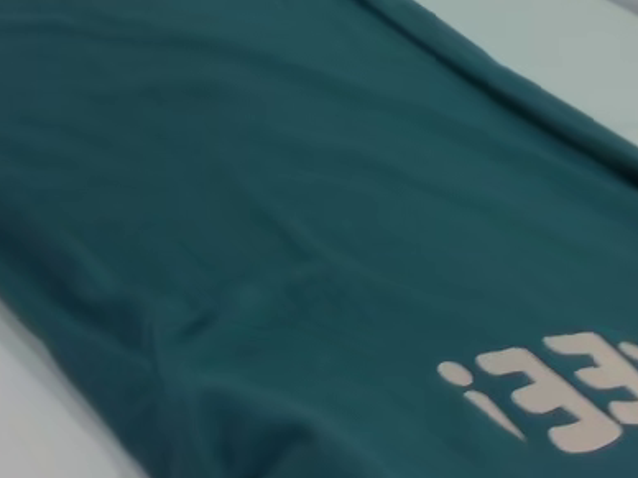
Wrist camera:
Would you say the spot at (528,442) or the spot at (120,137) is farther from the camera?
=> the spot at (120,137)
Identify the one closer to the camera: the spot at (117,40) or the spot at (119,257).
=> the spot at (119,257)
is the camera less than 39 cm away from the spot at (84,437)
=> yep
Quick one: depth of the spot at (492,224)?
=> 50.7 cm
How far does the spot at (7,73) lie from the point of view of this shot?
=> 49.7 cm
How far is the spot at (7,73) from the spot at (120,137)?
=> 7.5 cm
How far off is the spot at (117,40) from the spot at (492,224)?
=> 24.1 cm
